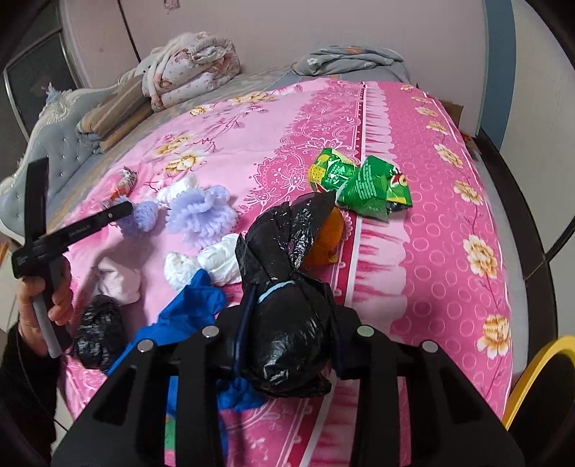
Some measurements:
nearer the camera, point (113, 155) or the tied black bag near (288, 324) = the tied black bag near (288, 324)
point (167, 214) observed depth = 283 millimeters
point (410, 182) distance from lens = 219 millimeters
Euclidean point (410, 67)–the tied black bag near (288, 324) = 1607 millimeters
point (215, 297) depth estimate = 162 millimeters
